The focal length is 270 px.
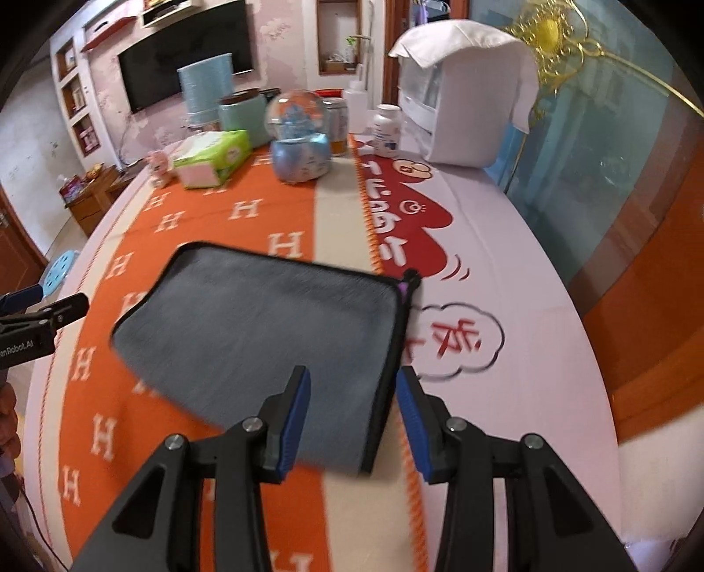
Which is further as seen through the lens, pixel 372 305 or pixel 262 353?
pixel 372 305

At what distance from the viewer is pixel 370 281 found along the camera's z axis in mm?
273

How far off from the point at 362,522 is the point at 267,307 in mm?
216

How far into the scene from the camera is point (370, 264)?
0.30 meters

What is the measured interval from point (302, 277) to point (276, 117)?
275 mm

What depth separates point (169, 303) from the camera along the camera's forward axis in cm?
25.5

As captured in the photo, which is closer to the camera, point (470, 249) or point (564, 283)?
point (470, 249)

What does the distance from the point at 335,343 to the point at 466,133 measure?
42.2cm

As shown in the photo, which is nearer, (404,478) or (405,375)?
(405,375)

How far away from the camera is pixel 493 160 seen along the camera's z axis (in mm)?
426

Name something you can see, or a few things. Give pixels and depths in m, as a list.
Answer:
- pill bottle [387,130]: 0.416 m
- white appliance [462,97]: 0.316 m

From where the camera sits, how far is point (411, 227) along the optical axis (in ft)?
1.13

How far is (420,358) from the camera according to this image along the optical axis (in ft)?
0.79

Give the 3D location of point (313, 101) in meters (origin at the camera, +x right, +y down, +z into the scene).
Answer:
(-0.058, -0.292, 0.310)

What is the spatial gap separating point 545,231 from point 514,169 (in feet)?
0.46

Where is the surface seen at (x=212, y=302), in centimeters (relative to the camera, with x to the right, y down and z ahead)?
(-15.0, 0.1, 26.0)

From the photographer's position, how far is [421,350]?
246 mm

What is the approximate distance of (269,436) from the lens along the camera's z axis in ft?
0.25
